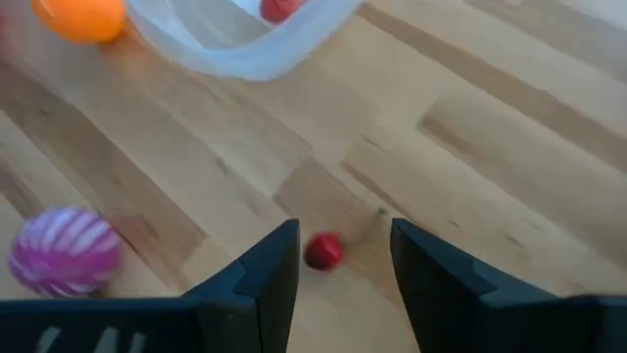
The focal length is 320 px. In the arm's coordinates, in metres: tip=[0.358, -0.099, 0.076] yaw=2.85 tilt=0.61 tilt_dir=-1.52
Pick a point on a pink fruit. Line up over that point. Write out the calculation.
Pink fruit: pixel (64, 259)
Going straight down, the gripper lands at: (372, 240)
Gap right in the picture ≈ -0.171 m
Gap up in the picture ≈ -0.013 m
Picture right, in the arm's axes = (cos(yaw), sin(yaw)) = (cos(2.85), sin(2.85)) = (-0.958, 0.287)
Picture up, in the arm's axes = (-sin(yaw), cos(yaw)) = (-0.287, -0.958)
Move = gap right × picture right + gap up × picture up = -0.171 × (-0.958, 0.287) + (-0.013) × (-0.287, -0.958) = (0.168, -0.037) m
Goal = tip + move = (0.358, -0.099) + (0.168, -0.037) = (0.526, -0.136) m
Length of the move = √(0.168² + (-0.037)²) = 0.172 m
Lined up before the move (within 0.02 m)? 0.172 ≥ 0.02, so no
